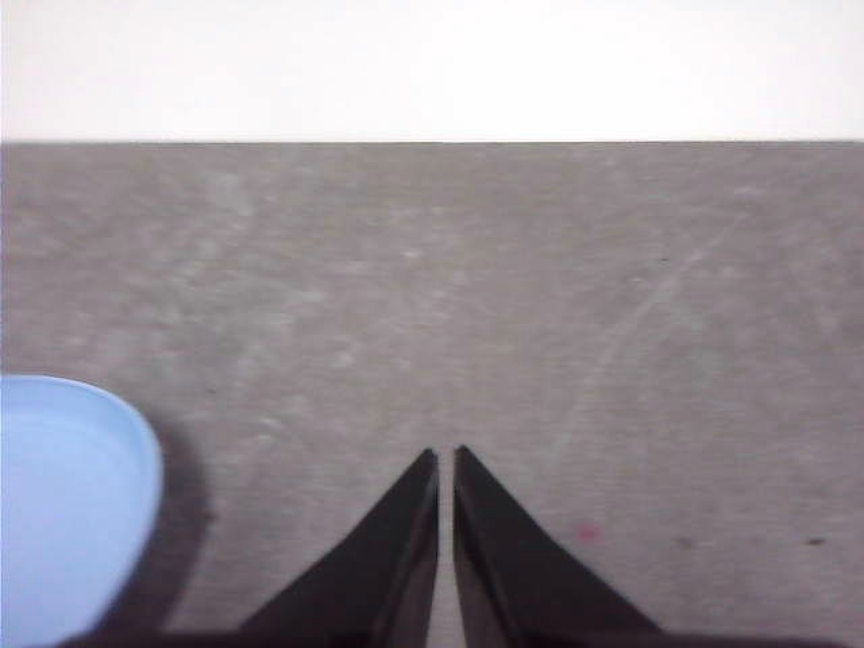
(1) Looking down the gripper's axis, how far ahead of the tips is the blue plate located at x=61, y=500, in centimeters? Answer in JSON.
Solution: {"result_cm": 11.4}
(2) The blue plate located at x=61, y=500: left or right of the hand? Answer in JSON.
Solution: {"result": "left"}
